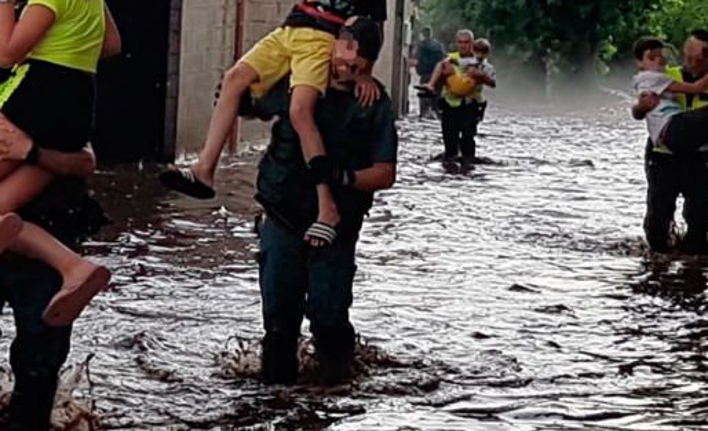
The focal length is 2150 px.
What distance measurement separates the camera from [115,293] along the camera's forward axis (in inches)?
459

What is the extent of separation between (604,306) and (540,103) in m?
31.3

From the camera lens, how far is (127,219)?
15.7 meters

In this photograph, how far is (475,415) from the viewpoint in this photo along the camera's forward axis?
852 cm

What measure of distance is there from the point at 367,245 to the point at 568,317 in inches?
138

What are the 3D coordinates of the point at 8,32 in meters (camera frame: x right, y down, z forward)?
(-1.16, -0.62, 7.18)

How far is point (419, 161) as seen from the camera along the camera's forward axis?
24.4 metres

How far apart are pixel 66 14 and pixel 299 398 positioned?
84.7 inches

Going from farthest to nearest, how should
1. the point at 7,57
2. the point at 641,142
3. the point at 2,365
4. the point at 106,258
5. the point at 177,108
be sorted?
the point at 641,142 → the point at 177,108 → the point at 106,258 → the point at 2,365 → the point at 7,57

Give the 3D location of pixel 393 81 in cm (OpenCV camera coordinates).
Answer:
(62, -210, 3379)

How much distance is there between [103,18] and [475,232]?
29.4ft

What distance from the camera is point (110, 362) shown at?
942cm

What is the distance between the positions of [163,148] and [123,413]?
1340 centimetres

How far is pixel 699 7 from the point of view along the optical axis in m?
51.1

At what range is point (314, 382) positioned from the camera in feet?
29.8

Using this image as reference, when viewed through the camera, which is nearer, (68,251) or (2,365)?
(68,251)

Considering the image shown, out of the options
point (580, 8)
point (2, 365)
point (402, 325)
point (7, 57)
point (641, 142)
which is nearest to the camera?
point (7, 57)

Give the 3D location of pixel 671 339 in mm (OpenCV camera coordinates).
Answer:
(1588, 619, 10867)

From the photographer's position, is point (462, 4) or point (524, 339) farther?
point (462, 4)

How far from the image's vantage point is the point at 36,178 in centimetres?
730

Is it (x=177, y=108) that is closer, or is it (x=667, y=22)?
(x=177, y=108)

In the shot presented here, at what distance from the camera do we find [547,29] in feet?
141

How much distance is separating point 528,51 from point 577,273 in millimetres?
30534
